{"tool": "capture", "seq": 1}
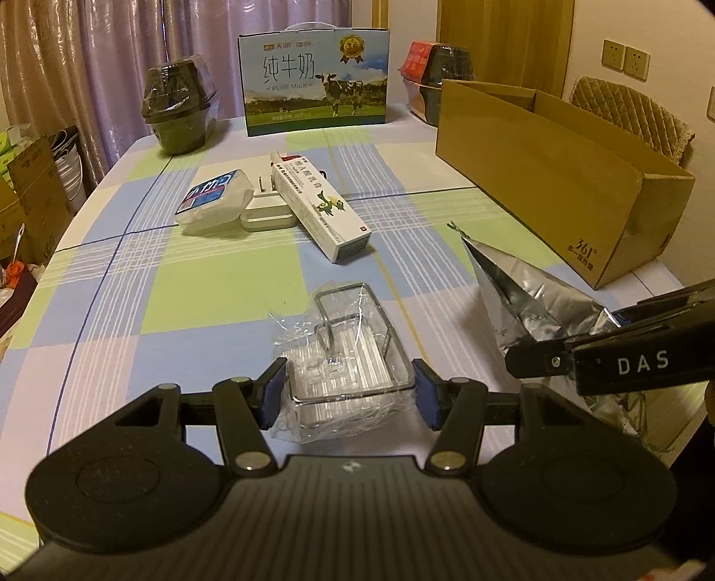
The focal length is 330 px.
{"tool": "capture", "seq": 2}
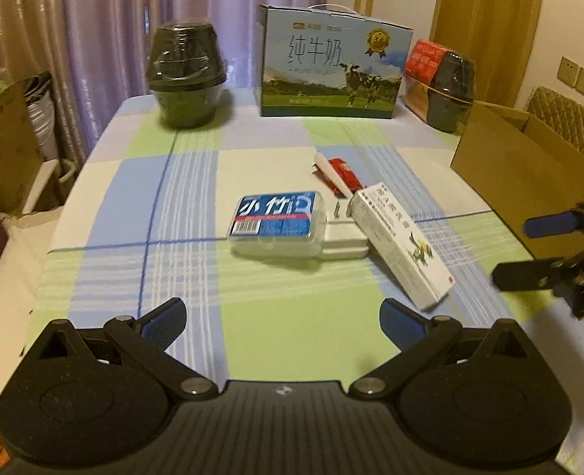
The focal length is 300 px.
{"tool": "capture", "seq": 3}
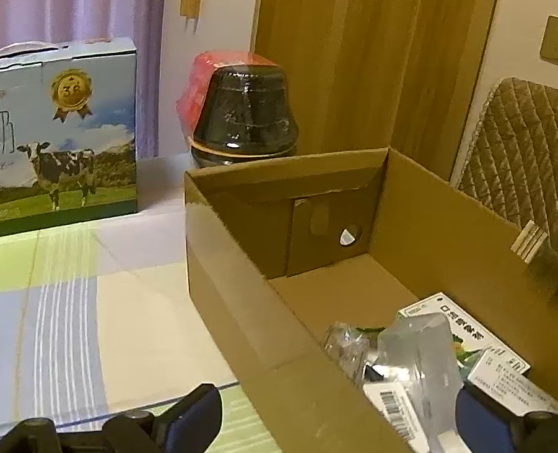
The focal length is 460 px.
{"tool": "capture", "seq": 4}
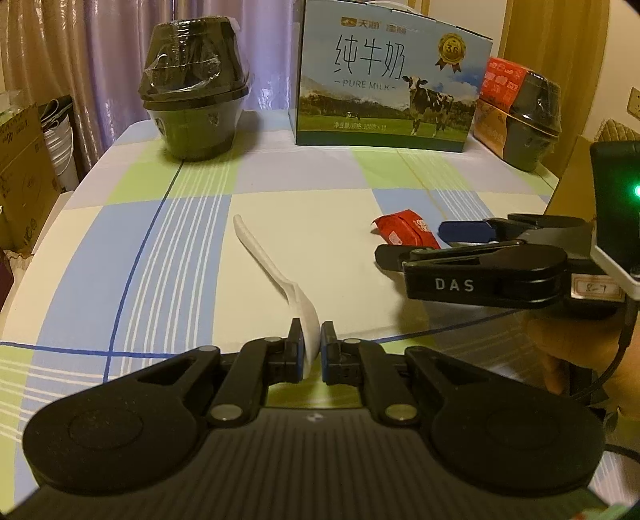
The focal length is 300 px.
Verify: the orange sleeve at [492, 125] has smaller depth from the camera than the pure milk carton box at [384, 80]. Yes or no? no
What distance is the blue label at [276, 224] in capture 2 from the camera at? 25.5 centimeters
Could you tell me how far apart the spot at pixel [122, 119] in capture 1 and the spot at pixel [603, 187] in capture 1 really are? 170.8 centimeters
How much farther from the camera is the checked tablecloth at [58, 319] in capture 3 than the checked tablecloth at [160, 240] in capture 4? 15.9 centimeters
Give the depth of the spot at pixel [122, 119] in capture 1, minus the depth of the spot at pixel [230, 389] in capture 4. 105.9 centimeters
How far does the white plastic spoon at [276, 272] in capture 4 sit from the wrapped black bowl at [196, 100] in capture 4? 20.0 centimeters
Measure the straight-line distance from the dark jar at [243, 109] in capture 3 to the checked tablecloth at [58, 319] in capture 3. 28.6 centimeters
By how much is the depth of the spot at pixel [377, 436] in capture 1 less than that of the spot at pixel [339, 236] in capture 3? 29.5 centimeters
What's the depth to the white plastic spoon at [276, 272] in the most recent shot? 21.2 centimeters
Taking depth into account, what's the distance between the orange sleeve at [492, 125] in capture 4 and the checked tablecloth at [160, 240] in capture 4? 53.3 centimeters
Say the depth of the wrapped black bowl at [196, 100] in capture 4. 25.9 centimeters
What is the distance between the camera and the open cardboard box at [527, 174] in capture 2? 29.9 centimeters
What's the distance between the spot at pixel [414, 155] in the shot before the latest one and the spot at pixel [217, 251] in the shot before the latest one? 71.0 centimeters
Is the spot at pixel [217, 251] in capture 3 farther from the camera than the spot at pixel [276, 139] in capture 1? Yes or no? no
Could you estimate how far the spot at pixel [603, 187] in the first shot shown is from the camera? 22.9 centimeters
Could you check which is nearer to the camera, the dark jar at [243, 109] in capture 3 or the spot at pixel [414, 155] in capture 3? the dark jar at [243, 109] in capture 3
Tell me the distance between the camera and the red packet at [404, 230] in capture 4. 23.3 centimeters
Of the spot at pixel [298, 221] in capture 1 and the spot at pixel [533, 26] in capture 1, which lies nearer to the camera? the spot at pixel [298, 221] in capture 1
